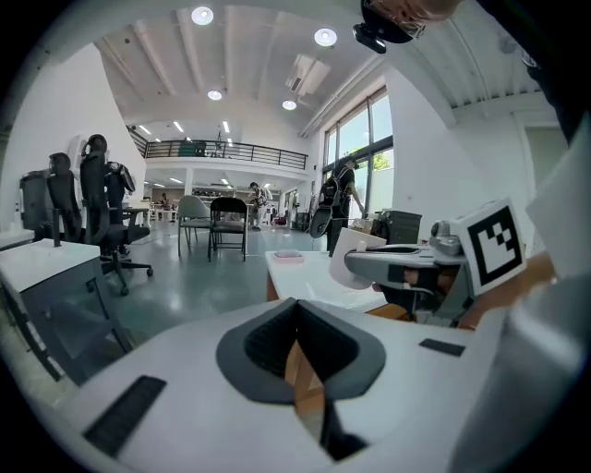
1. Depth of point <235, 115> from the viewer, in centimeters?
~459.6cm
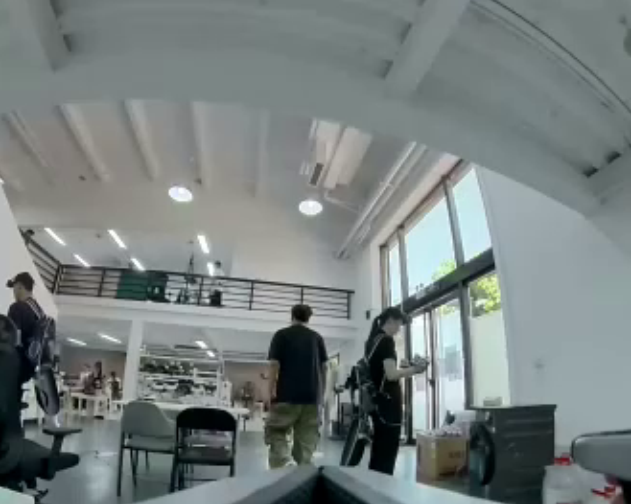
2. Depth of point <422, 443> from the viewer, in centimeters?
~252.6cm
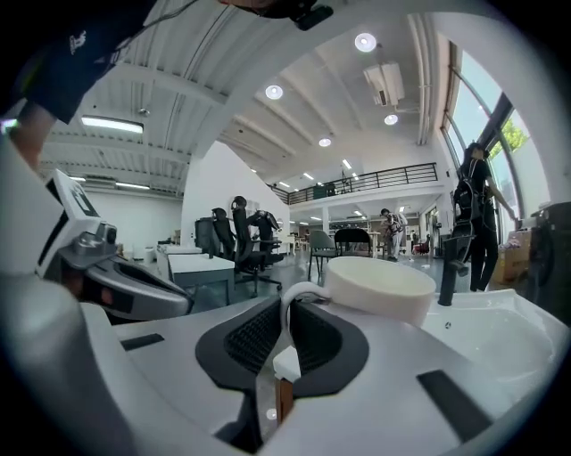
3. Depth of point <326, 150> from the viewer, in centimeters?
~603.6cm
